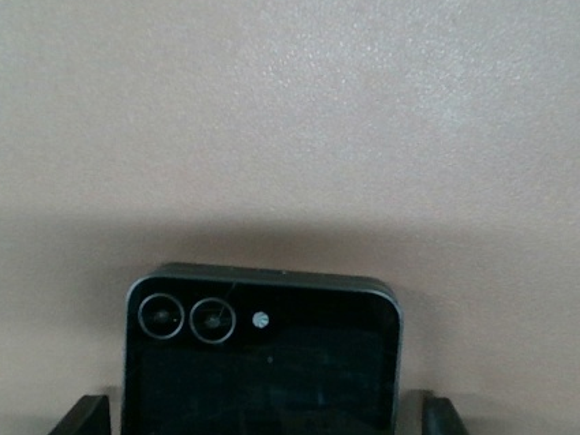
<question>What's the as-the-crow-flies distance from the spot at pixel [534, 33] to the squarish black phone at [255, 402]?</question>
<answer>About 4.7 inches</answer>
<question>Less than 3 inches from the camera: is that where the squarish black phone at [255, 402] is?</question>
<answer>No</answer>
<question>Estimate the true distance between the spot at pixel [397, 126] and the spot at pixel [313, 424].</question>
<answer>About 3.2 inches</answer>
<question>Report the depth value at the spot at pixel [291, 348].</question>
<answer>About 5.3 inches</answer>
